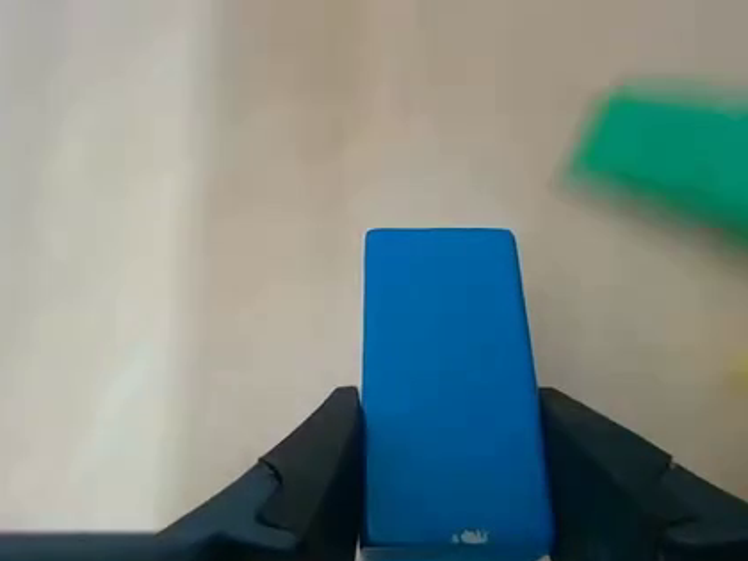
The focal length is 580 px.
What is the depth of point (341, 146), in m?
0.165
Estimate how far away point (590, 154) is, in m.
0.154
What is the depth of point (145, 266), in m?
0.165
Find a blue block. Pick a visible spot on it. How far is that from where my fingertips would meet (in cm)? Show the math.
Where the fingertips would meet: pixel (439, 428), depth ≈ 11.0 cm
Blue block: pixel (458, 510), depth ≈ 8.3 cm
Ahead = object depth − fingertip depth = 8.3 − 11.0 = -2.7 cm
Right of the fingertips ≈ 0.0 cm
Down from the fingertips ≈ 0.7 cm
Distance = √(ahead² + right² + down²) = √((-2.7)² + 0.0² + 0.7²) = 2.8 cm
